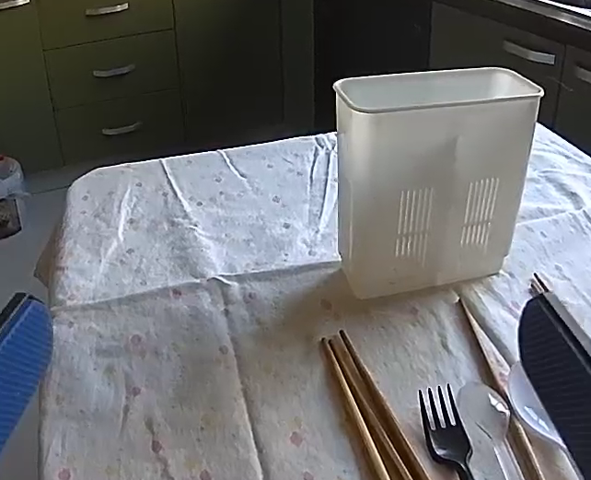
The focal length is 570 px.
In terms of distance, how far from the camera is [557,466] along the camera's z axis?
0.990ft

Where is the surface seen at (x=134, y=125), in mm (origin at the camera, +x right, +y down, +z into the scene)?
(-596, -412, 2011)

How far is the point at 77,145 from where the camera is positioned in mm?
1955

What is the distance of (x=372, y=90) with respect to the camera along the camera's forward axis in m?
0.399

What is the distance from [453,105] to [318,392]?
0.678 ft

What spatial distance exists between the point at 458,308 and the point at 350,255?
9.6cm

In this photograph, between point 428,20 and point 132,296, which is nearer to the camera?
point 132,296

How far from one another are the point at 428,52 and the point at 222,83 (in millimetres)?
1003

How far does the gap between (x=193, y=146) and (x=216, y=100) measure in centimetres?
20.4

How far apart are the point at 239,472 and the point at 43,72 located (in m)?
1.799

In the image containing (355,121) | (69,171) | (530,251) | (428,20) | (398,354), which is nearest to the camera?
(355,121)

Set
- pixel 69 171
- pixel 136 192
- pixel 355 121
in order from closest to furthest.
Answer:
pixel 355 121, pixel 136 192, pixel 69 171

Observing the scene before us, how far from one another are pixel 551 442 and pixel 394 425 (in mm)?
101

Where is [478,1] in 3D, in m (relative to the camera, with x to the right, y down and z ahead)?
(0.384, -0.481, 1.054)

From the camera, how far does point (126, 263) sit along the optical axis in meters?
0.482

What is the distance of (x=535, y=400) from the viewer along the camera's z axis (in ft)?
1.137

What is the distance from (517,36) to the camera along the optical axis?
985 mm

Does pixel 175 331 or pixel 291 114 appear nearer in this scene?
pixel 175 331

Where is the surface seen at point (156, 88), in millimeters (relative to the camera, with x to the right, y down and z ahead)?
(-509, -540, 1965)

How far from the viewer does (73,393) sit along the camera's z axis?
0.358m

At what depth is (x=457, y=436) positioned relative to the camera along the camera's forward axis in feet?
1.070

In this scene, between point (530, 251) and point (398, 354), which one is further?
point (530, 251)

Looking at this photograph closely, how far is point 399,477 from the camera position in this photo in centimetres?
31.0
